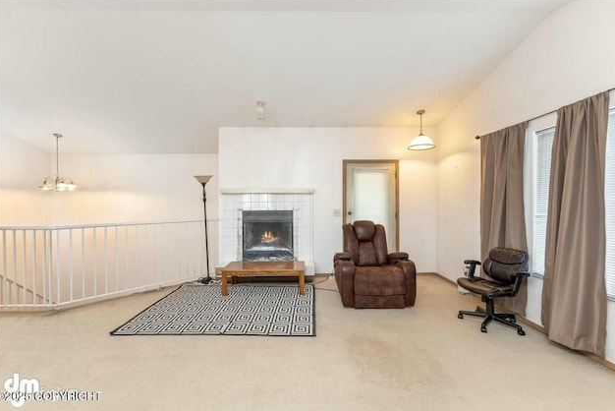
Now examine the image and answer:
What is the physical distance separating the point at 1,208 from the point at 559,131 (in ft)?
27.1

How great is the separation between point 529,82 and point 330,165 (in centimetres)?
295

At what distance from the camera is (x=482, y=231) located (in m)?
3.68

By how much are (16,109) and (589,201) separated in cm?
729

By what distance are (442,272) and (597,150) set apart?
3119mm

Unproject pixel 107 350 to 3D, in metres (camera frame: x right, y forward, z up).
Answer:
(-1.74, 2.48, -1.26)

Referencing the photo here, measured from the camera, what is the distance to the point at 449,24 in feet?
9.71

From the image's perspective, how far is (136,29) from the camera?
2960 mm

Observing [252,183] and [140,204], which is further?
[140,204]

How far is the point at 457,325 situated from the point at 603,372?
1066 mm

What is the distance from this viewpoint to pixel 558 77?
8.82ft

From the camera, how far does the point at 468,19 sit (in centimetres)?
290

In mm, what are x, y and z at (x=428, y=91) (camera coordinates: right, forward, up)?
(1768, 4128, 1654)

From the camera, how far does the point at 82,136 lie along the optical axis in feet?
17.2

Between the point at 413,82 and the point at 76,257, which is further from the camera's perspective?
the point at 76,257

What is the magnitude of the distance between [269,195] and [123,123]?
274cm

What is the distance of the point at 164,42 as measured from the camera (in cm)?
314

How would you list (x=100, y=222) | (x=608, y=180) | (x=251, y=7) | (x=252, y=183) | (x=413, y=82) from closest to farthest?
(x=608, y=180) < (x=251, y=7) < (x=413, y=82) < (x=252, y=183) < (x=100, y=222)

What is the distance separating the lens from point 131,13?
9.22 feet

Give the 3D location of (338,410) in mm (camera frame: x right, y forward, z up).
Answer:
(192, 1762, -1271)

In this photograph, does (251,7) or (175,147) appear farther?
(175,147)

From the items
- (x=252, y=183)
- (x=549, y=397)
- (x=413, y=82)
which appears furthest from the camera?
(x=252, y=183)

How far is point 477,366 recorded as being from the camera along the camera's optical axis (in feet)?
7.32
